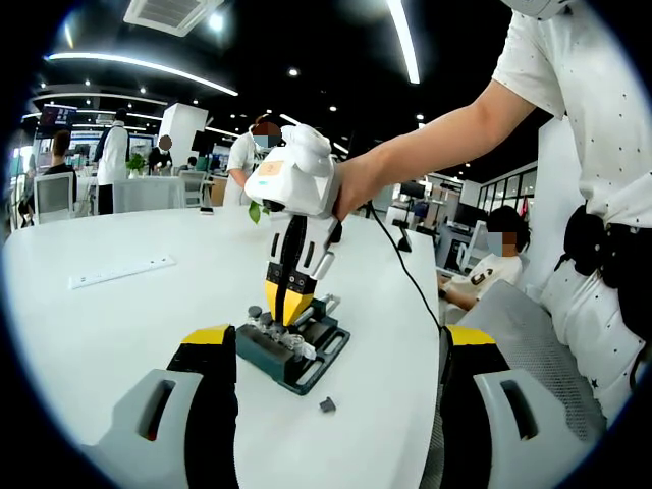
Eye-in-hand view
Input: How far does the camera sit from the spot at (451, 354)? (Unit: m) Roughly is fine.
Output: Roughly 0.07 metres
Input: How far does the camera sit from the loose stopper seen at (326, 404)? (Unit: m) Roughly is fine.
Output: Roughly 0.18 metres
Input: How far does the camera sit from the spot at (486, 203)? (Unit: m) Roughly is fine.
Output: Roughly 5.08 metres
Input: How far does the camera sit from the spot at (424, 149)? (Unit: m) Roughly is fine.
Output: Roughly 0.23 metres
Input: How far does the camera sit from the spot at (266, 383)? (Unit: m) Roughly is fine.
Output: Roughly 0.20 metres
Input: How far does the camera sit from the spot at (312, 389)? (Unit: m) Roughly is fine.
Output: Roughly 0.21 metres
